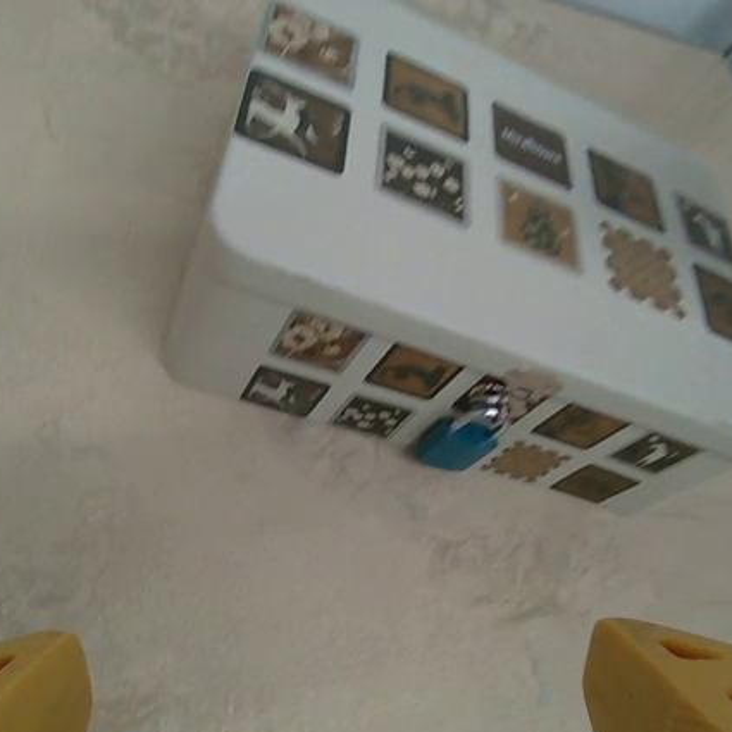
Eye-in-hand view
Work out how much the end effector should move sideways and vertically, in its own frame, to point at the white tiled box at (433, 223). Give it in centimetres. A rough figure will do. right 4 cm / up 3 cm
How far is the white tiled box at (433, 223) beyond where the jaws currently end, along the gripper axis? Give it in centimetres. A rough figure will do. 17 cm
